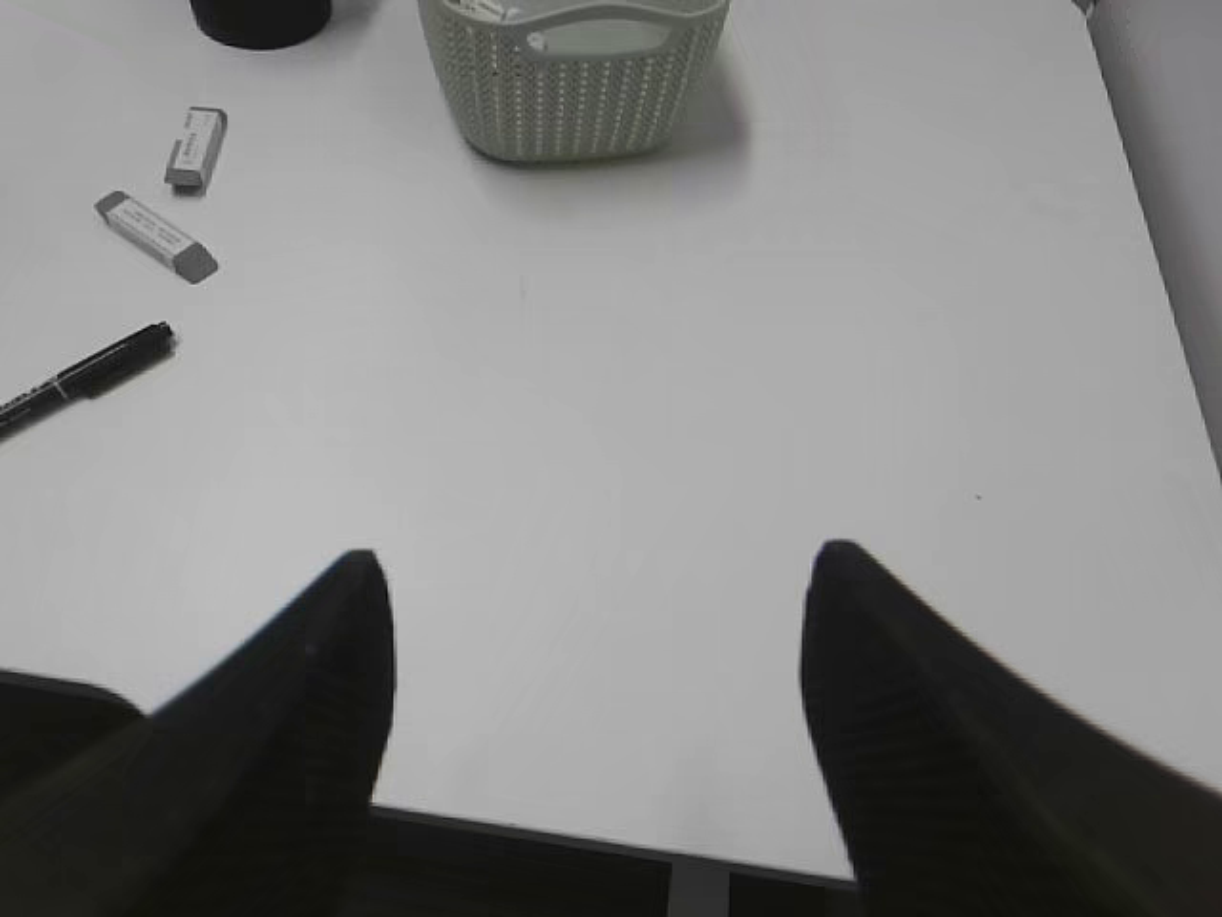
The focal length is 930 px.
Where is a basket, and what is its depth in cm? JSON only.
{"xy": [548, 81], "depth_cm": 44.1}
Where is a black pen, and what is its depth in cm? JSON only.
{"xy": [138, 352], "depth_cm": 39.6}
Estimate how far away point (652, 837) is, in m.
0.312
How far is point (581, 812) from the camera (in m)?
0.315
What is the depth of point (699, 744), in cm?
33.1
